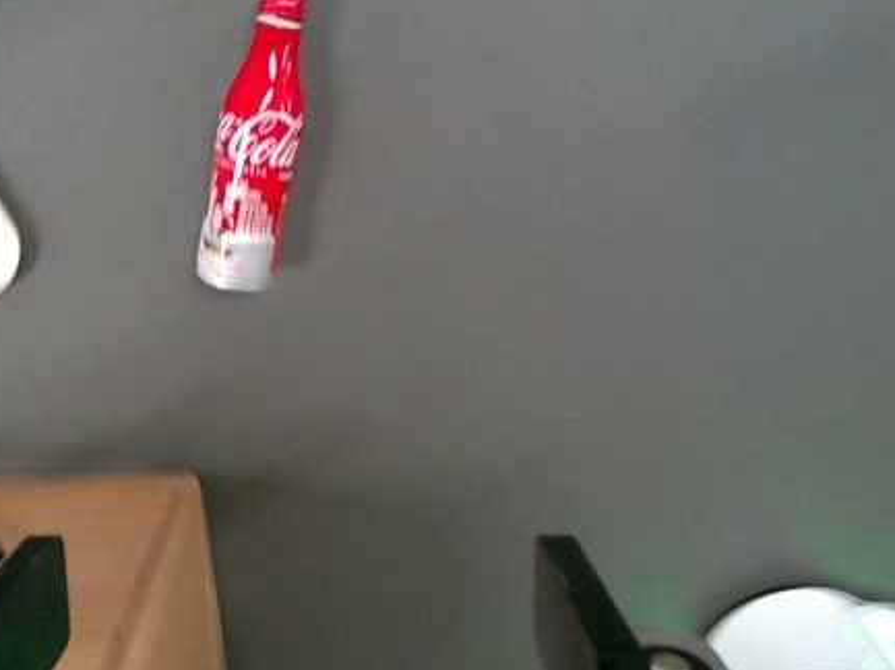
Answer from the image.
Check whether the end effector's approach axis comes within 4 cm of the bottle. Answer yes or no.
No.
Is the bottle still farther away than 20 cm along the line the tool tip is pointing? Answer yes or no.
Yes.
